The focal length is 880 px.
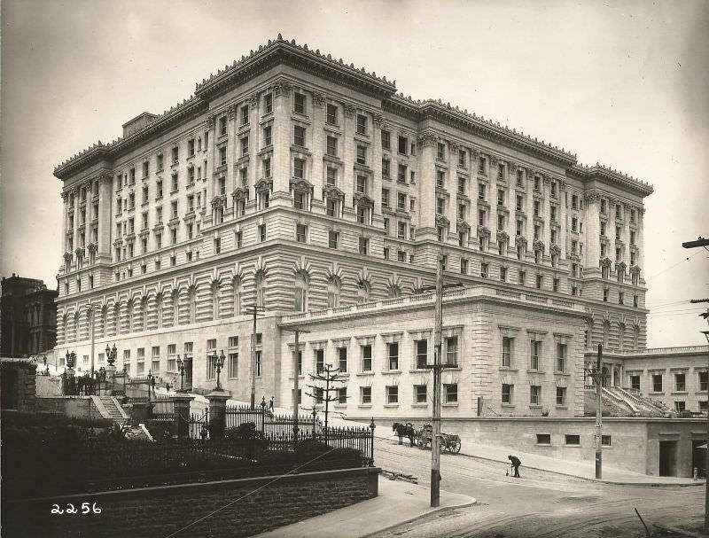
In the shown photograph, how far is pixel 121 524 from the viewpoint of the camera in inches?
917

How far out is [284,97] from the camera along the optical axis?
6153 cm

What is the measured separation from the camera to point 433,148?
76750 millimetres

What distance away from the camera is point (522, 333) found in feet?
175

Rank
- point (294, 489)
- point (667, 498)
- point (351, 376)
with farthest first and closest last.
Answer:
point (351, 376) > point (667, 498) > point (294, 489)

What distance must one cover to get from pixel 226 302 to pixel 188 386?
6853mm

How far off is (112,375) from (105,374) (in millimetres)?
658

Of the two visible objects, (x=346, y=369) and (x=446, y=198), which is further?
(x=446, y=198)

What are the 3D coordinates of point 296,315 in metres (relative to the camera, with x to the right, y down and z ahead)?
(-4.06, 3.22, 61.53)

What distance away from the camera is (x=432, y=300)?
2080 inches

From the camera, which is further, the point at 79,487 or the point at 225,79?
the point at 225,79

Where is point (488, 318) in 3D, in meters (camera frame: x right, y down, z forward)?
(7.82, 2.89, 51.22)

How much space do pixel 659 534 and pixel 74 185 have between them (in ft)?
127

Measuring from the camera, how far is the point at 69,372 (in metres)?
55.1

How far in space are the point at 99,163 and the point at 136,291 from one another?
1182 centimetres

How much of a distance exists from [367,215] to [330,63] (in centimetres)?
1368

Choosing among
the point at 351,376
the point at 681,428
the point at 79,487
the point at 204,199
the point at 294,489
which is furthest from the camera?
the point at 204,199

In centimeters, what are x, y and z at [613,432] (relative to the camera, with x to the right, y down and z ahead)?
(1332, 838, 4519)

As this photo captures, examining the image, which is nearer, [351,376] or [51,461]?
[51,461]

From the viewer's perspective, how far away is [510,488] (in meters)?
34.4

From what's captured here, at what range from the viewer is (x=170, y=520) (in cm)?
2431

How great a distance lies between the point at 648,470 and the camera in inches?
1715

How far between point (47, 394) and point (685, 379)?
54.5 m
